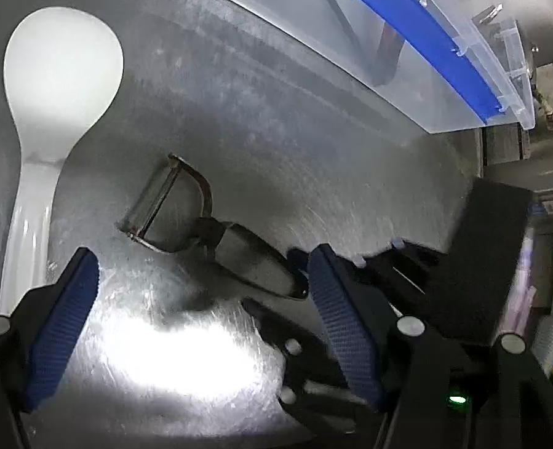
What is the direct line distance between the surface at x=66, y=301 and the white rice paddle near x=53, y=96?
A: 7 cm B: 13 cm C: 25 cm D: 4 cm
B
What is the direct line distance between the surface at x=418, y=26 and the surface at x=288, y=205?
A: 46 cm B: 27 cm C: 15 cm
C
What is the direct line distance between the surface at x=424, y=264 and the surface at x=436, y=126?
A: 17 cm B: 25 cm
B
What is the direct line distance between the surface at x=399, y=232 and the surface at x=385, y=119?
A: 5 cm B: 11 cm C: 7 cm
B
